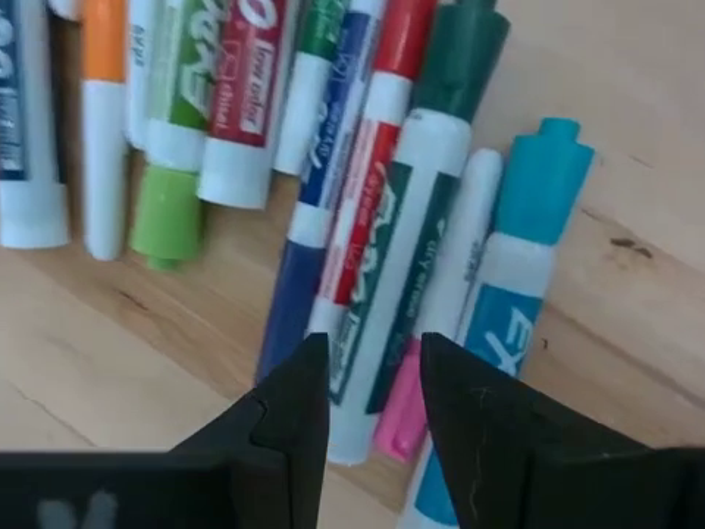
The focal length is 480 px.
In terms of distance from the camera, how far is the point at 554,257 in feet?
0.389

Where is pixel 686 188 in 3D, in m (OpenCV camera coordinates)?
(0.083, -0.019, 0.122)

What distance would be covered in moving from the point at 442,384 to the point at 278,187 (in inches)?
2.94

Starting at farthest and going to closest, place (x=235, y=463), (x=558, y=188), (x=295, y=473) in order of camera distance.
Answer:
(x=558, y=188), (x=295, y=473), (x=235, y=463)

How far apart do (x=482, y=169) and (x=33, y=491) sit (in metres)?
0.108

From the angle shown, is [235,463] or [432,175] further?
[432,175]

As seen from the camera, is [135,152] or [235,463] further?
[135,152]

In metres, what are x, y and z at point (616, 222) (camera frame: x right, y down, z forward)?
(0.067, -0.011, 0.125)

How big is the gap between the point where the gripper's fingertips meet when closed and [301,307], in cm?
3.1

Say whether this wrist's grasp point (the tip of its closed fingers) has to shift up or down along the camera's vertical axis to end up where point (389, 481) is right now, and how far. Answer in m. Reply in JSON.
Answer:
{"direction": "down", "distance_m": 0.047}

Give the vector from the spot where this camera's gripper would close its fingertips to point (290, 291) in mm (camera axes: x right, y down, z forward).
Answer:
(-23, -11, 22)

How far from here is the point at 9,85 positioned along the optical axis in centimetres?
12.5

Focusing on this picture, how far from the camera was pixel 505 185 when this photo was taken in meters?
0.117

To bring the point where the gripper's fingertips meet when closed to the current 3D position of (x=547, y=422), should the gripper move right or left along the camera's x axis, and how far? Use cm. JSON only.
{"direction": "right", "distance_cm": 2.1}

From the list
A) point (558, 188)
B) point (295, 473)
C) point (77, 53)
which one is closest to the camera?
point (295, 473)

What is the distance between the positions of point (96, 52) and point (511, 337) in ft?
0.436

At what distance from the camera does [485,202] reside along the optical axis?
0.391 feet

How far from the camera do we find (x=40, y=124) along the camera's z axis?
12.9 centimetres

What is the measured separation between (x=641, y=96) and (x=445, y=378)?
0.088m

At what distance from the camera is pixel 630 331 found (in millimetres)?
129

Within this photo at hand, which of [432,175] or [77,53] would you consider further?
[77,53]

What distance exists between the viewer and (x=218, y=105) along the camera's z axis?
0.119 metres

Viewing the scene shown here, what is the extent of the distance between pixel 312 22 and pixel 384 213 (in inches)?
2.00

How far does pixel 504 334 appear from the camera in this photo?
0.118m

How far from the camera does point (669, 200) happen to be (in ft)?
0.402

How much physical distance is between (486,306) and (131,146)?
0.109 meters

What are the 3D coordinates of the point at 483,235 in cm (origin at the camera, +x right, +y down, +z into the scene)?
(3.3, -0.7, 12.1)
